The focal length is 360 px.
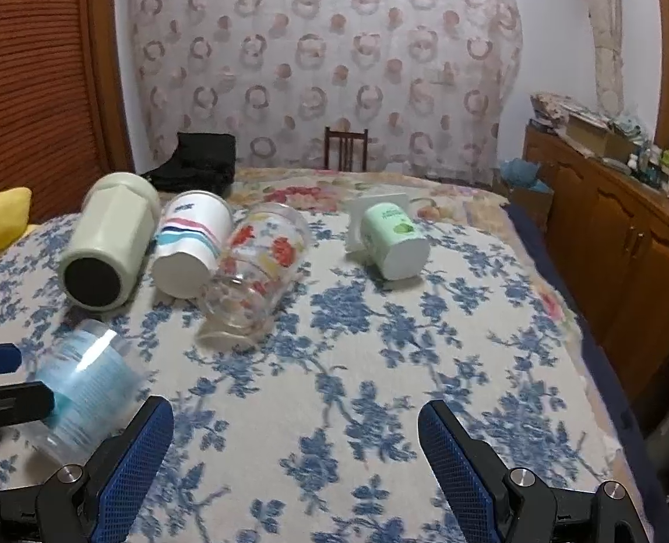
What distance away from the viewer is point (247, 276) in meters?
0.233

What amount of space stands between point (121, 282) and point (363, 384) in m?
0.201

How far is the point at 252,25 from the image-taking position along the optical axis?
5.315 feet

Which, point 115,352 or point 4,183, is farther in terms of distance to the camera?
point 4,183

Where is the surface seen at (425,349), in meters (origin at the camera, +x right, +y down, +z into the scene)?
(0.064, 0.053, 0.243)

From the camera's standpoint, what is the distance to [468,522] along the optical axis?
6.9cm

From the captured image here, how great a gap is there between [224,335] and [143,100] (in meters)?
2.244

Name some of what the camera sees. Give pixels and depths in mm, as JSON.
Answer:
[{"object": "cup", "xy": [90, 383], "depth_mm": 146}]

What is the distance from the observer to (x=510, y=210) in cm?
117.9

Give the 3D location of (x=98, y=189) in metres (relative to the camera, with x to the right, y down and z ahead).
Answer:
(-0.228, -0.087, 0.292)

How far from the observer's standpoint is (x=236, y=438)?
0.177 meters

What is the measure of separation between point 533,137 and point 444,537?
216.3 centimetres

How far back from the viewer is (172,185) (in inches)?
45.21

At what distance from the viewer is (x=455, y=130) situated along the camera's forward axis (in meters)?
1.856

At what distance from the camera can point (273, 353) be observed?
0.235 metres

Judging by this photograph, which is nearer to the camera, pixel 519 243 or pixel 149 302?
pixel 149 302

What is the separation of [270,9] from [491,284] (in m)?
1.979

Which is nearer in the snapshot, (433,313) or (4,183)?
(433,313)
